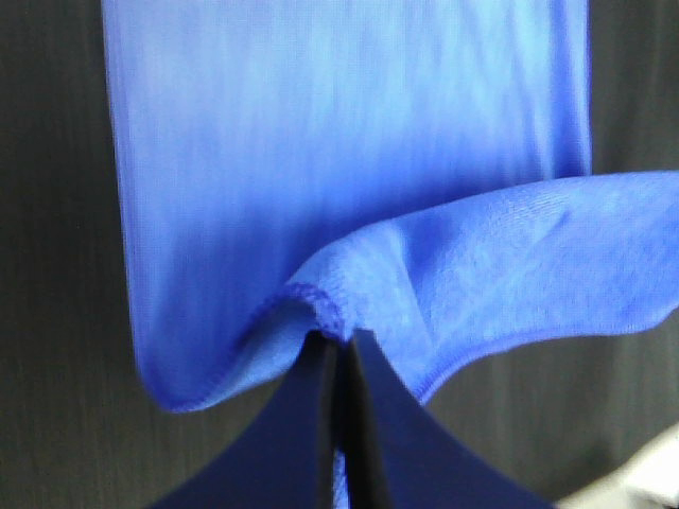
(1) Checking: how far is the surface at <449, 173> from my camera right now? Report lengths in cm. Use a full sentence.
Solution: The camera sees the surface at <449, 173> at a depth of 28.1 centimeters.
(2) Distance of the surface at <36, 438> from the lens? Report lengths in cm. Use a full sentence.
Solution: In camera coordinates, the surface at <36, 438> has a depth of 16.9 centimeters.
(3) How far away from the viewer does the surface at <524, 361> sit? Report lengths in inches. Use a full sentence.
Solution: The surface at <524, 361> lies at roughly 13.0 inches from the camera.
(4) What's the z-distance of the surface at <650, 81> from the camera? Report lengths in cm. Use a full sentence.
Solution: The distance between the lens and the surface at <650, 81> is 43.2 centimeters.
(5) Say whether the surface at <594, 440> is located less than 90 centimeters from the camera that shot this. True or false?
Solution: True
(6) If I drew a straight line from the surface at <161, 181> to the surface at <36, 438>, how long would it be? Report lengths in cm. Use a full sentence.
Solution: In the real scene, the surface at <161, 181> and the surface at <36, 438> are separated by 9.3 centimeters, point to point.
